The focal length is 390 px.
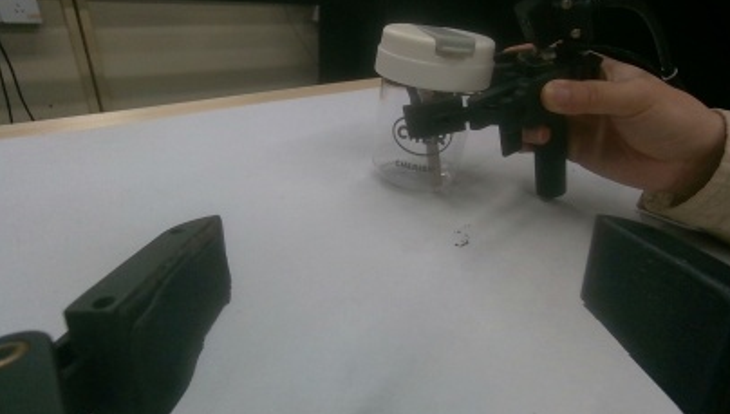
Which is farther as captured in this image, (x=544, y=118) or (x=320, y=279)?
(x=544, y=118)

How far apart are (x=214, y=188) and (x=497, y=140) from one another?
1.009 ft

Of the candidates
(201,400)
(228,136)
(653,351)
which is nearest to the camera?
(653,351)

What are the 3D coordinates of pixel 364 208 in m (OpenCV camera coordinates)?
(-0.001, 0.001, 0.287)

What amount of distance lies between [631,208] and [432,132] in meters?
0.198

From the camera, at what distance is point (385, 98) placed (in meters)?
0.282

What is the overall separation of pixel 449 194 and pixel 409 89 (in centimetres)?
9.7

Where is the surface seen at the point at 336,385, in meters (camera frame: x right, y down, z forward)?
(-0.012, 0.075, 0.164)

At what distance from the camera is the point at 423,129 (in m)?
0.267

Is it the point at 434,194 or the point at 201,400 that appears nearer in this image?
the point at 201,400

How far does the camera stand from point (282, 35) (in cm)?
169.8

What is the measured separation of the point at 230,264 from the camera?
0.221 meters

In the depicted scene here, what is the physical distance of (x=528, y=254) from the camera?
0.259 meters

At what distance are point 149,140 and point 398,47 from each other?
0.238 metres

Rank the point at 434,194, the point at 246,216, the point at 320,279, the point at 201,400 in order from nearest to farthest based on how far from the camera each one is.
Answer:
the point at 201,400
the point at 320,279
the point at 246,216
the point at 434,194

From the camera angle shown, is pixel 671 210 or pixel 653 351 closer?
pixel 653 351

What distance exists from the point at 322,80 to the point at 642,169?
1.647 metres

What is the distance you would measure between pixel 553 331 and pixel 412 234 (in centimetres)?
10.2

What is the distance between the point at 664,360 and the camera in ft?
0.239

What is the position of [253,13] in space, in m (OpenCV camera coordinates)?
(-0.443, -0.771, 1.557)

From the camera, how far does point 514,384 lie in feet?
0.569

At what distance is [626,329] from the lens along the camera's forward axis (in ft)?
0.269

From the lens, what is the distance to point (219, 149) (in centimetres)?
34.6
